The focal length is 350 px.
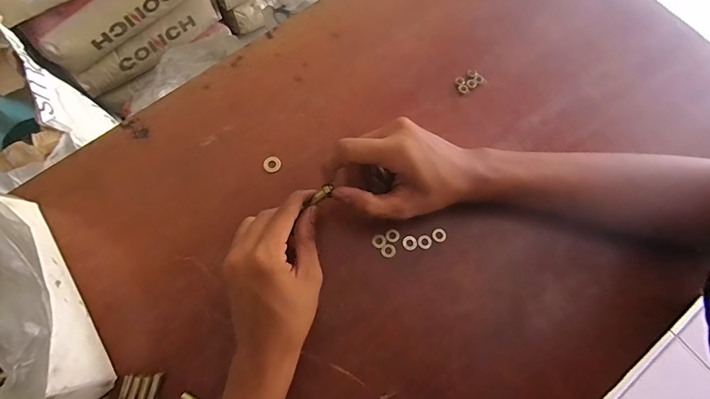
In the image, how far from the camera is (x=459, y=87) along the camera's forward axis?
0.383 m

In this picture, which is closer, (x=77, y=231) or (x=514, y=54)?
(x=77, y=231)

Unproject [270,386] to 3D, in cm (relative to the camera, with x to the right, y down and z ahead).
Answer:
(-6.2, 13.8, 25.8)

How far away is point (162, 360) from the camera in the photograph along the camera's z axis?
0.304 meters

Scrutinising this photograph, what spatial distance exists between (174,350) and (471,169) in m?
0.303

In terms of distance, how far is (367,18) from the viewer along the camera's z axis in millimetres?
419

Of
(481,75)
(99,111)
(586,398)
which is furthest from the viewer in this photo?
(99,111)

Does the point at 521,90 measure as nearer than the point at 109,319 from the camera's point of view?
No

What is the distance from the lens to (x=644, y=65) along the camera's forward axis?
1.310 feet

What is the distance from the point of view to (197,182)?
1.172 ft

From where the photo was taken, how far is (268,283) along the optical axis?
258 mm

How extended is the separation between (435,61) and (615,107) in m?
0.206

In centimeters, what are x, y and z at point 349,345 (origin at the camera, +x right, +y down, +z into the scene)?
(-0.5, 12.7, 30.8)

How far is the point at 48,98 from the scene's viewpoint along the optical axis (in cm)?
46.3

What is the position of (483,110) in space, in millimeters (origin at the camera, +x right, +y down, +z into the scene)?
(138, -96, 379)

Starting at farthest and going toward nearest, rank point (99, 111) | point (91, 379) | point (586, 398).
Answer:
point (99, 111), point (586, 398), point (91, 379)

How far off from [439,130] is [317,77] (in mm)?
144

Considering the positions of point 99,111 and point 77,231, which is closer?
point 77,231

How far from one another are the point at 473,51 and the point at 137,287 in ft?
1.404

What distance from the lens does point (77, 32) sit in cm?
77.3

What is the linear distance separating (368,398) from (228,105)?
315 mm

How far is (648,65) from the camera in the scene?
0.399 meters

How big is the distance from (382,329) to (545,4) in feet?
1.375
